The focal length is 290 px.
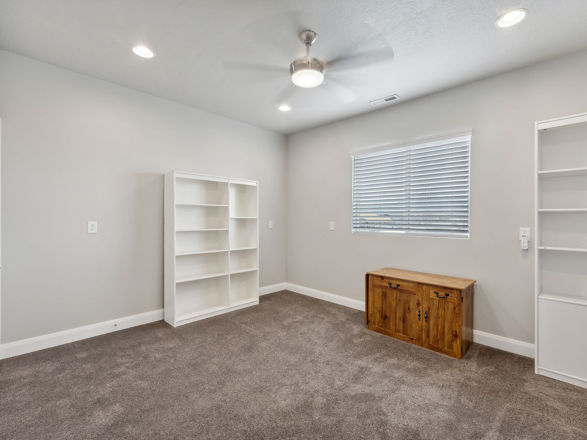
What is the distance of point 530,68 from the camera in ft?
8.76

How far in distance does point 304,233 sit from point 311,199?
1.89ft

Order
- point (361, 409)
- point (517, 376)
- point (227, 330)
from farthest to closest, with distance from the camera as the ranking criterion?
1. point (227, 330)
2. point (517, 376)
3. point (361, 409)

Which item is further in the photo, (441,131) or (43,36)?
(441,131)

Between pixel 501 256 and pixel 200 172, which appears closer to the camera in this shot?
pixel 501 256

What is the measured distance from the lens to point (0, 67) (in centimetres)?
269

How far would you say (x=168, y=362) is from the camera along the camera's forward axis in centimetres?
263

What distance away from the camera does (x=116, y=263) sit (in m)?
3.38

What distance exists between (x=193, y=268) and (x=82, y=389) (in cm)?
183

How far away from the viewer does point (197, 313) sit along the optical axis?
3.70m

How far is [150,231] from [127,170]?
2.50ft

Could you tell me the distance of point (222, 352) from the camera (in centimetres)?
282

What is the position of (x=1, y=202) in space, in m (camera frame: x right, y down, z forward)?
(-2.60, -0.16, 2.69)

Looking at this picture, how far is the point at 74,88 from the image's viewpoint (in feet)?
10.1

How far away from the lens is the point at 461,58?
2.58 meters

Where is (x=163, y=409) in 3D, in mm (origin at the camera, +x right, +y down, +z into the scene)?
(-872, 1284, 2001)

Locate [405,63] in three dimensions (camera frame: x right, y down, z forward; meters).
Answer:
(1.04, -1.45, 2.68)

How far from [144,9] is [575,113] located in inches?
140

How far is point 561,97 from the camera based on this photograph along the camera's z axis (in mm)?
2520

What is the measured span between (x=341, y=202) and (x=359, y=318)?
166 cm

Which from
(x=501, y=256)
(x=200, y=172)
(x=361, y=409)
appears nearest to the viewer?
(x=361, y=409)

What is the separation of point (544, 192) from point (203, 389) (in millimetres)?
3333

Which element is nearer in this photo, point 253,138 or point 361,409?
point 361,409
